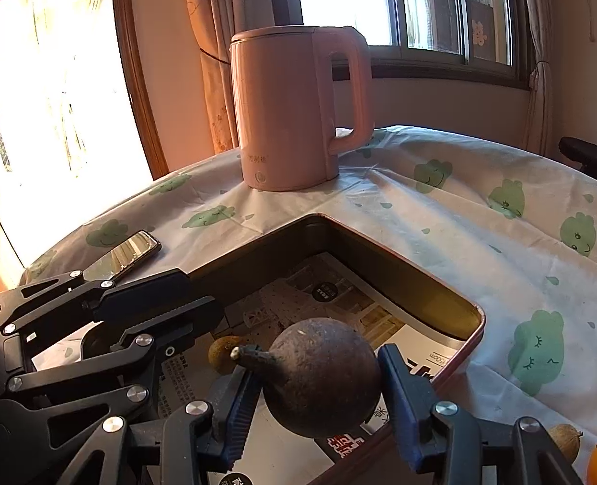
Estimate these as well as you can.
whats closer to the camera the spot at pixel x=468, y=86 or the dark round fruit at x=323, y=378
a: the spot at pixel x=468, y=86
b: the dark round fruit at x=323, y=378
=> b
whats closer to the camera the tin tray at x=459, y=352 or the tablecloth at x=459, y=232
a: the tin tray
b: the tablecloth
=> a
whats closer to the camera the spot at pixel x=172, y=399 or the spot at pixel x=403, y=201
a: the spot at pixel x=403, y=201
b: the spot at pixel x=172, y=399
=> b
